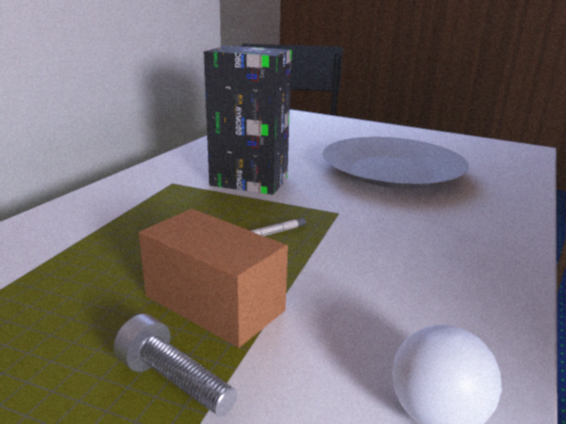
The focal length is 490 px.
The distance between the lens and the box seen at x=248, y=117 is 63 centimeters.
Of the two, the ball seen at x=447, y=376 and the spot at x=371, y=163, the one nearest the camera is the ball seen at x=447, y=376.
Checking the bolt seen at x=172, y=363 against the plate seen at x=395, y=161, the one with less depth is the bolt.
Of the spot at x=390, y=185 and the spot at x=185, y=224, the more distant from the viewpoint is the spot at x=390, y=185.
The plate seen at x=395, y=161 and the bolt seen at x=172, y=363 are 56 centimeters apart.
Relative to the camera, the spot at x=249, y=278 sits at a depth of 37 centimeters.
